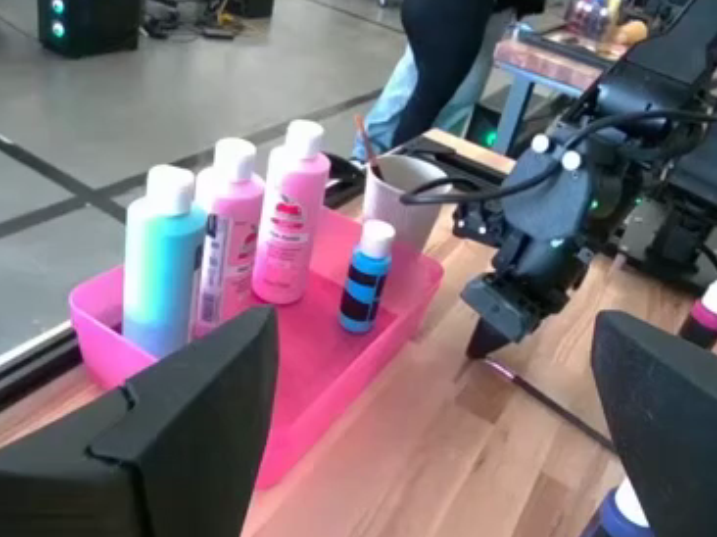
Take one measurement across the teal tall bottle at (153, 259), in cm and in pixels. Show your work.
Physical size: about 4.4 cm
Opposite edges: (127, 257), (199, 265)
Size in the image = sqrt((199 - 127)^2 + (265 - 257)^2) = 72 px
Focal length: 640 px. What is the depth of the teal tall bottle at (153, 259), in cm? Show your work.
Depth = focal length * physical size / size in the image = 640 * 4.4 / 72 = 39.1 cm
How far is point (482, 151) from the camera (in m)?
0.975
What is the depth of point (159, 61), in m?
3.525
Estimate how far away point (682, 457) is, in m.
0.080
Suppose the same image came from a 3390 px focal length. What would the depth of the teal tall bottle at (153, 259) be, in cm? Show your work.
Depth = focal length * physical size / size in the image = 3390 * 4.4 / 72 = 207.2 cm
